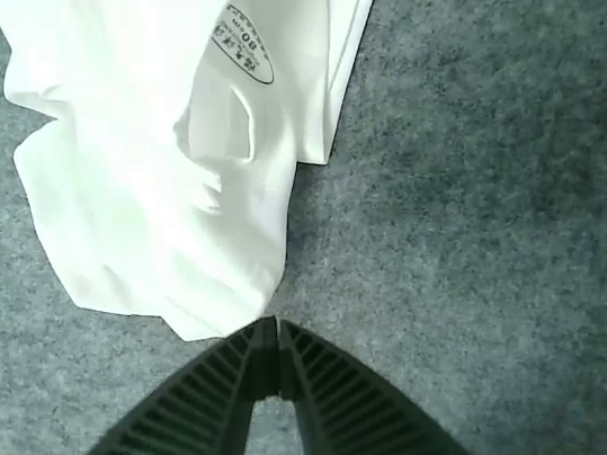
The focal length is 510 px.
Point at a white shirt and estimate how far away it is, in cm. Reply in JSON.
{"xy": [164, 142], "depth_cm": 13.8}
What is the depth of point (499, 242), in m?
0.195
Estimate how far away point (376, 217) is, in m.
0.199
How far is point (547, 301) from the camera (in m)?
0.197
